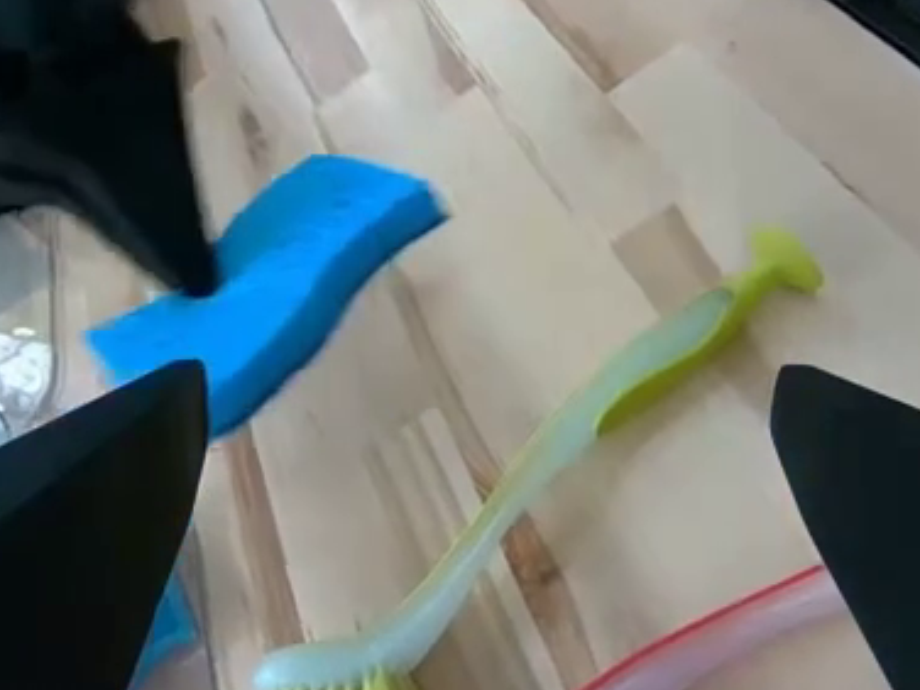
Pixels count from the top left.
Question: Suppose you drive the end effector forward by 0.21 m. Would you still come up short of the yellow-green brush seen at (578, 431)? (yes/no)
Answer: No.

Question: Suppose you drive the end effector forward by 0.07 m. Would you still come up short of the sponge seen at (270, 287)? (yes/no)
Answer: Yes.

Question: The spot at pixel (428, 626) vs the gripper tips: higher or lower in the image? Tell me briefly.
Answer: The spot at pixel (428, 626) is lower in the image.

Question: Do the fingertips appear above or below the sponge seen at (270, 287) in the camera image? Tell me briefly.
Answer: In the camera image, the fingertips are below the sponge seen at (270, 287).

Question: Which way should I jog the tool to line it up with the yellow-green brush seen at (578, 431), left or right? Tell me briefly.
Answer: Hmm, right.

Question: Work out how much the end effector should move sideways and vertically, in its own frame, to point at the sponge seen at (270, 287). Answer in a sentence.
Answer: To center the sponge seen at (270, 287) on the tool axis, the gripper moves 0.059 m to the left and 0.029 m down.

